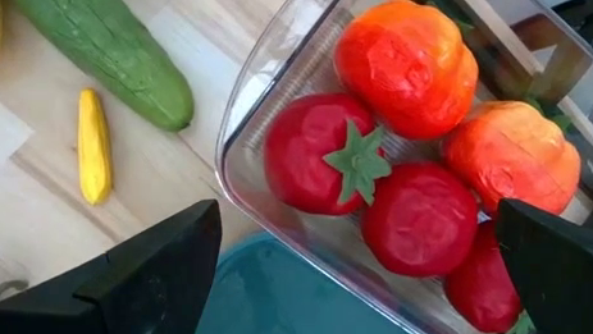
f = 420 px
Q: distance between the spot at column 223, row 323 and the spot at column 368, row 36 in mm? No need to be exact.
193 mm
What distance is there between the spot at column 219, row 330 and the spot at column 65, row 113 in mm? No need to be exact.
161 mm
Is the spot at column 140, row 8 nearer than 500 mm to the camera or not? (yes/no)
Yes
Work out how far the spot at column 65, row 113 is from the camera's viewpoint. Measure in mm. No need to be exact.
252 mm
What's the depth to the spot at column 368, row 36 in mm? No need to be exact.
207 mm
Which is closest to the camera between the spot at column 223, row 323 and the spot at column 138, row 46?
The spot at column 138, row 46
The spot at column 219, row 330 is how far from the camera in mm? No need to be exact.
269 mm
